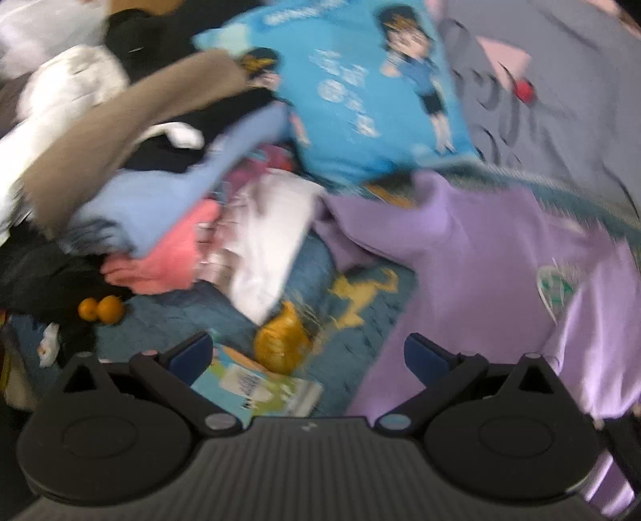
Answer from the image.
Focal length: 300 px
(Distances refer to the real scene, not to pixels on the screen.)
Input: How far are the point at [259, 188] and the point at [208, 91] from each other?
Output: The estimated distance from the point at [208, 91] to the point at [259, 188] is 0.159 metres.
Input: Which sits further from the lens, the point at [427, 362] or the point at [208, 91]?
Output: Measured from the camera, the farther of the point at [208, 91] and the point at [427, 362] is the point at [208, 91].
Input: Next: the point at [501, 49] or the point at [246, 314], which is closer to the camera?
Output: Checking the point at [501, 49] against the point at [246, 314], the one with less depth is the point at [246, 314].
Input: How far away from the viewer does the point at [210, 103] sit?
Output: The range from the camera to the point at [210, 103] is 0.325 metres.
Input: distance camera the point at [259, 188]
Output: The scene depth at the point at [259, 188] is 0.379 metres.
